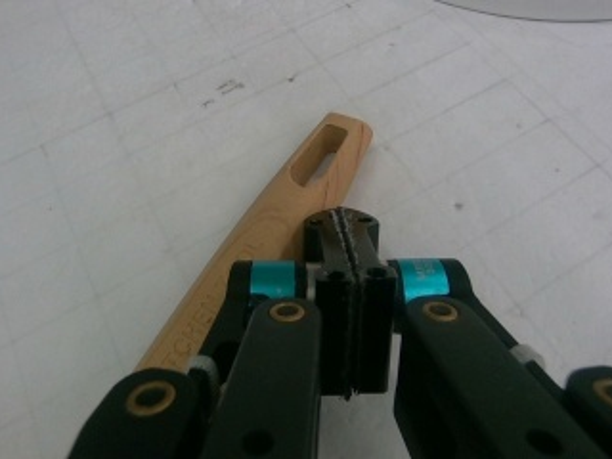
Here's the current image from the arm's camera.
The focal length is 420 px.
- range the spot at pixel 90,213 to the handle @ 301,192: 6.8 centimetres
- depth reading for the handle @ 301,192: 9.5 centimetres
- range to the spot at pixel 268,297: 7.1 centimetres
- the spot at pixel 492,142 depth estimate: 12.7 centimetres
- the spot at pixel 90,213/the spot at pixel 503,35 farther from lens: The spot at pixel 503,35
